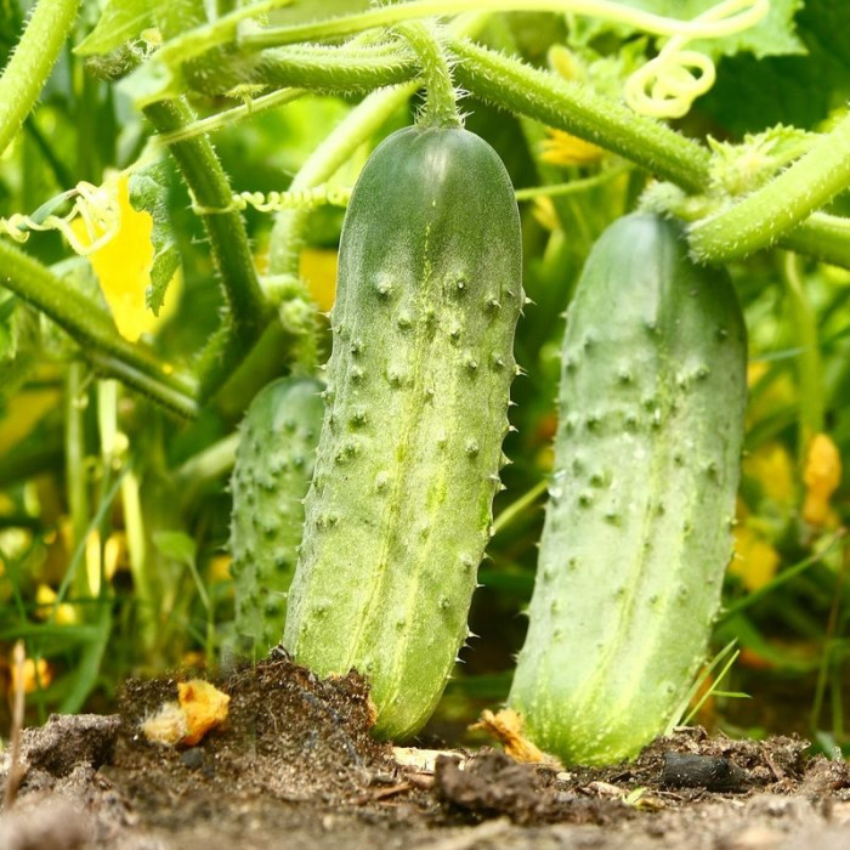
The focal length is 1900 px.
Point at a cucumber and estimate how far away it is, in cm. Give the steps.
Position in the image: (411, 419)
Edges: (377, 730), (454, 128)
Apparent size = sqrt((454 - 377)^2 + (730 - 128)^2) = 607 px
True size: about 11.0 cm
Depth = focal length * true size / apparent size = 1900 * 11.0 / 607 = 34.4 cm
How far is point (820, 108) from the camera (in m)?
0.484
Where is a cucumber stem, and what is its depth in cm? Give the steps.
Position in the image: (220, 242)
Edges: (181, 101), (244, 356)
Apparent size = sqrt((244 - 181)^2 + (356 - 101)^2) = 263 px
True size: about 5.4 cm
Depth = focal length * true size / apparent size = 1900 * 5.4 / 263 = 39.0 cm
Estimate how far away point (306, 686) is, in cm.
33.9
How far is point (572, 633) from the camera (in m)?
0.374
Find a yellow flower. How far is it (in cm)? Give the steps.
Position in the image: (126, 264)
Edges: (108, 179), (141, 334)
Apparent size = sqrt((141 - 108)^2 + (334 - 179)^2) = 158 px
True size: about 2.8 cm
Depth = focal length * true size / apparent size = 1900 * 2.8 / 158 = 33.7 cm
